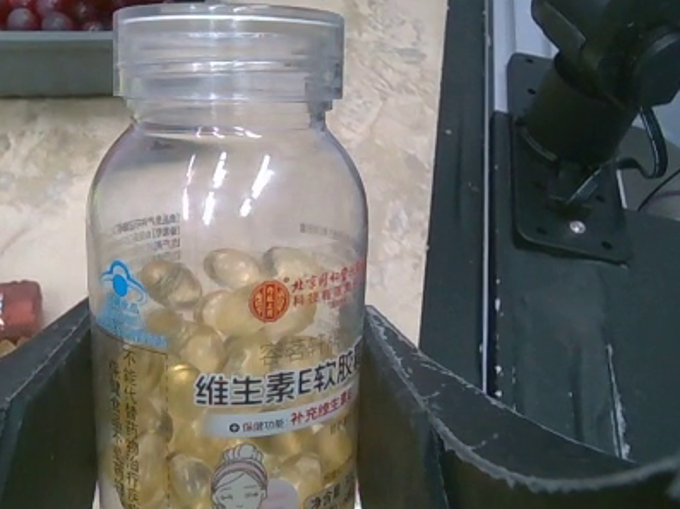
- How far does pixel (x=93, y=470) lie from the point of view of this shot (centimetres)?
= 12.3
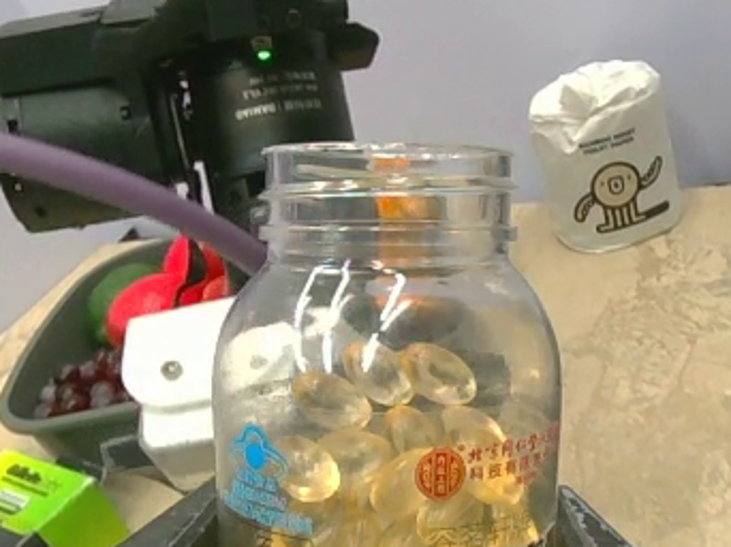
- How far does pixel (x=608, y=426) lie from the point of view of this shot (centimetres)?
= 47.4
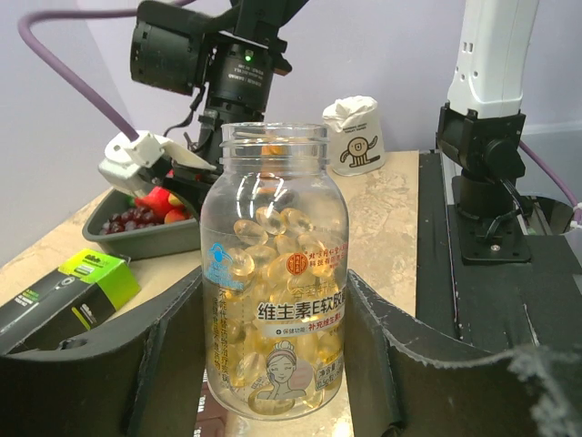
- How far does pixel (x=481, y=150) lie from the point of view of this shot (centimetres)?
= 38.5
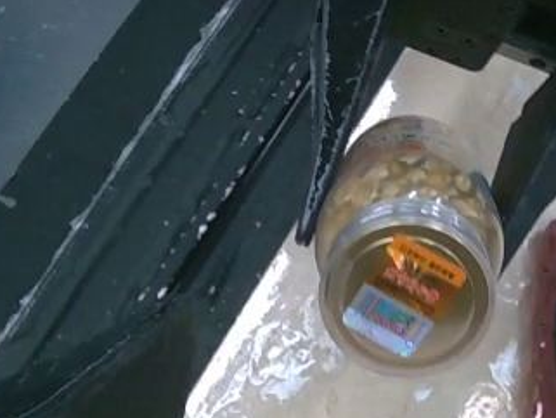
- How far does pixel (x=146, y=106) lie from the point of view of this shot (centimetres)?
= 40.6
